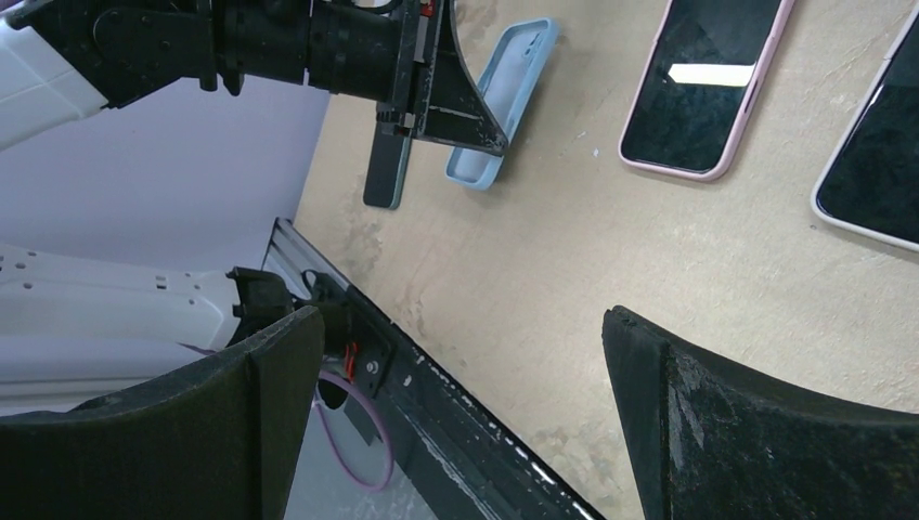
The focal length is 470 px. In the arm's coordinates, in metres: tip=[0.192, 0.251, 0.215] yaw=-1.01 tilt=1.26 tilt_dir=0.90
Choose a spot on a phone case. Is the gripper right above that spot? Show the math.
Phone case: pixel (828, 219)
Where the gripper would land: (707, 341)
Offset right in the image ≈ 0.071 m
Offset up in the image ≈ 0.059 m
Image right, in the arm's axes = (cos(yaw), sin(yaw)) = (cos(-1.01), sin(-1.01)) = (0.532, -0.847)
Image up, in the arm's axes = (-sin(yaw), cos(yaw)) = (0.847, 0.532)
Move = offset right · image right + offset up · image up = 0.071 · (0.532, -0.847) + 0.059 · (0.847, 0.532) = (0.088, -0.029) m
New position = tip + move = (0.192, 0.251) + (0.088, -0.029) = (0.280, 0.222) m
Distance to move = √(0.088² + (-0.029)²) = 0.093 m
Lined up (within 0.02 m)? 0.093 ≥ 0.02, so no
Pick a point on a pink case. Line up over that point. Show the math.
Pink case: pixel (748, 103)
Where the gripper would land: (707, 341)
Offset right in the image ≈ 0.043 m
Offset up in the image ≈ 0.138 m
Image right, in the arm's axes = (cos(yaw), sin(yaw)) = (cos(-1.01), sin(-1.01)) = (0.532, -0.847)
Image up, in the arm's axes = (-sin(yaw), cos(yaw)) = (0.847, 0.532)
Move = offset right · image right + offset up · image up = 0.043 · (0.532, -0.847) + 0.138 · (0.847, 0.532) = (0.140, 0.037) m
New position = tip + move = (0.192, 0.251) + (0.140, 0.037) = (0.332, 0.288) m
Distance to move = √(0.140² + 0.037²) = 0.145 m
Already lined up (within 0.02 m)? 0.145 ≥ 0.02, so no
